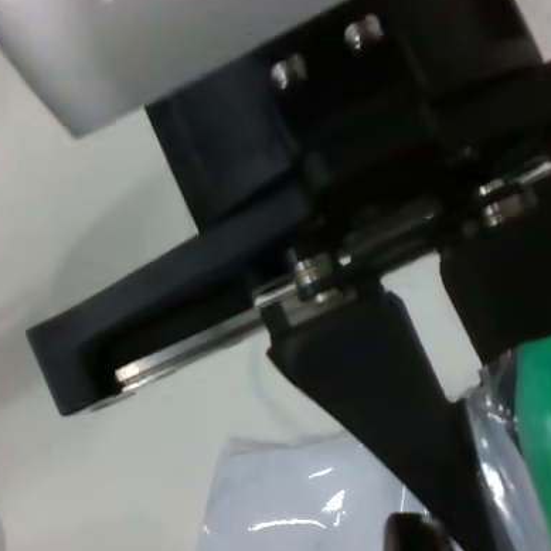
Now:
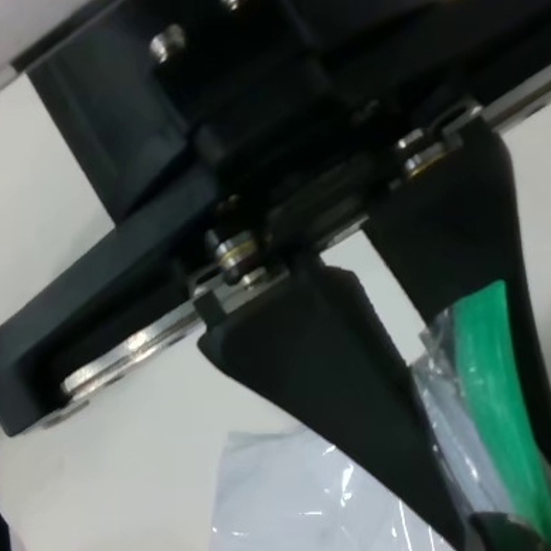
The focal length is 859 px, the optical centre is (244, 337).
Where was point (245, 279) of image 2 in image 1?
[318, 297]
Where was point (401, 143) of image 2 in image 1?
[482, 190]
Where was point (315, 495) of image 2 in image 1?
[311, 506]
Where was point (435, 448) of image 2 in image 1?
[480, 476]
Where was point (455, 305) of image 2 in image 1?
[519, 347]
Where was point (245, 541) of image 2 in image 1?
[235, 543]
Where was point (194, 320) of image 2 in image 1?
[260, 324]
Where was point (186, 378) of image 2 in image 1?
[191, 378]
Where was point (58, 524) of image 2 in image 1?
[41, 505]
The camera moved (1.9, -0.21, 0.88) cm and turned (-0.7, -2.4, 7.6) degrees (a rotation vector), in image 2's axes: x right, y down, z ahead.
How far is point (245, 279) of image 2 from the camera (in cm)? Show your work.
Same point in image 1: (318, 297)
Lens distortion: small
Corrected for the turn = (318, 297) rotated by (0.7, 2.4, -7.6) degrees = (348, 274)
Disparity in x = 348 - 245 = 103 px
Pixels from centre = 348 - 244 = 104 px
Depth = (focal length × move right - pixels from centre × move ahead) / disparity = (859 × 1.9 - 104 × 0.88) / 103 = (1632.1 - 91.52) / 103 = 1540.58 / 103 = 15.0 cm
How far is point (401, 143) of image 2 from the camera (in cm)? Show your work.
Same point in image 1: (482, 190)
Lens distortion: small
Corrected for the turn = (482, 190) rotated by (0.7, 2.4, -7.6) degrees = (499, 144)
Disparity in x = 499 - 401 = 98 px
Pixels from centre = 499 - 244 = 255 px
Depth = (focal length × move right - pixels from centre × move ahead) / disparity = (859 × 1.9 - 255 × 0.88) / 98 = (1632.1 - 224.4) / 98 = 1407.7 / 98 = 14.4 cm
